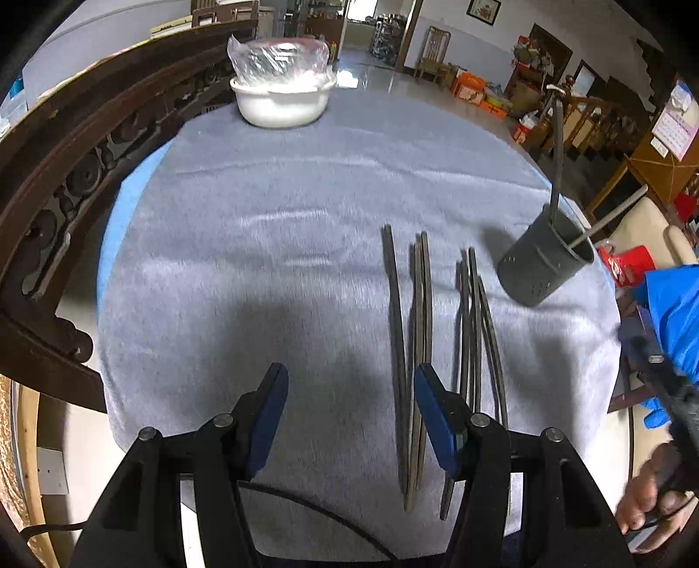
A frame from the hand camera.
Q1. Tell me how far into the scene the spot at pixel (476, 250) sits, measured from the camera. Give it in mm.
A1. It's 295 mm away.

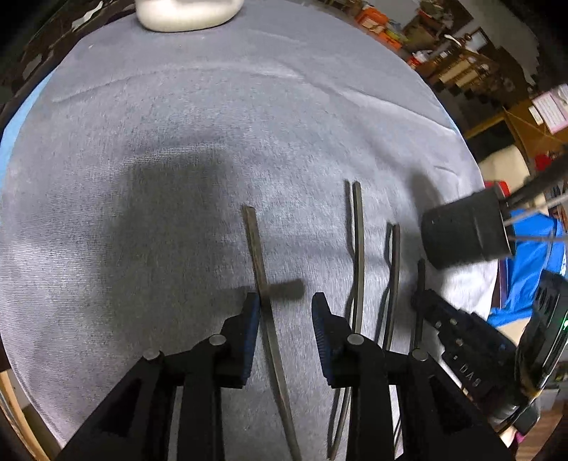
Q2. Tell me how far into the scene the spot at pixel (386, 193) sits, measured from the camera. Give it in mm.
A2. It's 196 mm away.

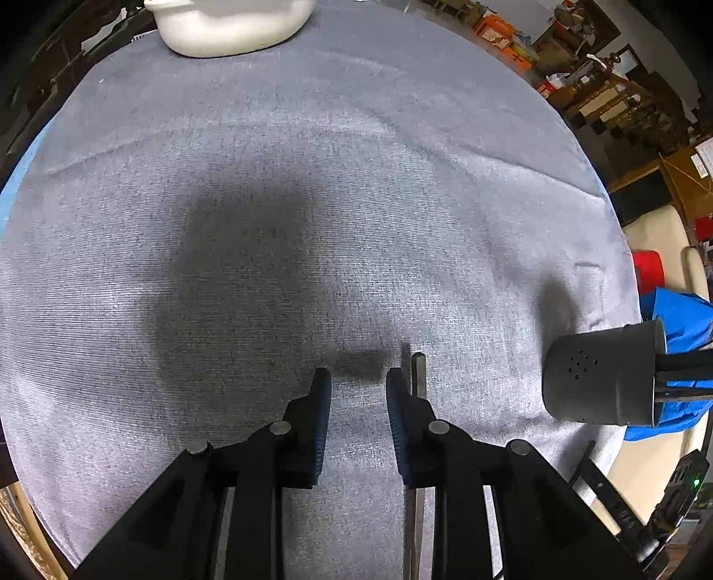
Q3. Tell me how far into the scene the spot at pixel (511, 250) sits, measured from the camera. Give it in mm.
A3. It's 195 mm away.

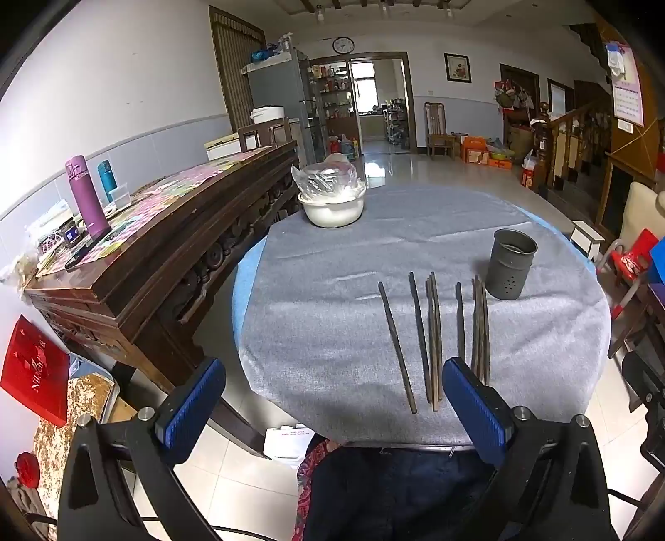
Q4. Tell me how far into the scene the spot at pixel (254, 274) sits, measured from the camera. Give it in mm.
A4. It's 520 mm away.

